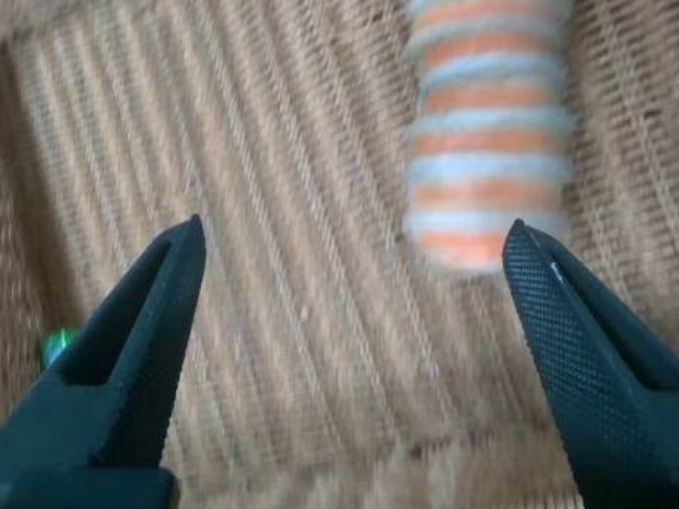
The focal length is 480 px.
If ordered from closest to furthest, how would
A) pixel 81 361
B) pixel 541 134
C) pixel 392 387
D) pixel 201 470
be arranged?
pixel 81 361
pixel 541 134
pixel 392 387
pixel 201 470

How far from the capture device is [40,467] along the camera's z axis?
0.062m

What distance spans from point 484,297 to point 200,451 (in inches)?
6.56

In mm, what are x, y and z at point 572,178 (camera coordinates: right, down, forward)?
(100, -33, 210)

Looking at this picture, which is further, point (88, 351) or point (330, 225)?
point (330, 225)

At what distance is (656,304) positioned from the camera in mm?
202

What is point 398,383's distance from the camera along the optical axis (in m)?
0.226

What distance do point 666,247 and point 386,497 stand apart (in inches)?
6.12

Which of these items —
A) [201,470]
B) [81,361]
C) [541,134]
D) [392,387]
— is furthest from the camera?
[201,470]

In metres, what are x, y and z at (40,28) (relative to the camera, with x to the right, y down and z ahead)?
(-0.176, -0.133, 0.272)

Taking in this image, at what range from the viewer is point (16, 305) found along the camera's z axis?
0.250 m

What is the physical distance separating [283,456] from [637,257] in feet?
0.612

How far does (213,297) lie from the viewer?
24.8 centimetres

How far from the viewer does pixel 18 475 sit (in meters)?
0.061

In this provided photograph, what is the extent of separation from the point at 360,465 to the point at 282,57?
20.3 cm

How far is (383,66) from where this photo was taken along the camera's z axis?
9.01 inches

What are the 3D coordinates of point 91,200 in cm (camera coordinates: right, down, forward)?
(-14.1, -3.1, 26.3)

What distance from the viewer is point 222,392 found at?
0.246 meters

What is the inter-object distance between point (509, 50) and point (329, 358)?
0.153 meters

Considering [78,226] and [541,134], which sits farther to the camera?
[78,226]

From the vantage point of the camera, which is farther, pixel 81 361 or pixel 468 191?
pixel 468 191

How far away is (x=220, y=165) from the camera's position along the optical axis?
0.810ft

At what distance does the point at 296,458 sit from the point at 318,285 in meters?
0.088
